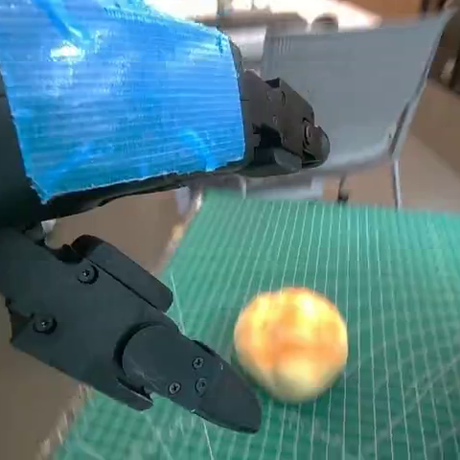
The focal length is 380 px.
will need to grip the bun, how wide is it
=> 0.084 m
How far does the bun lie from the point of view of this shot?
=> 0.234 m
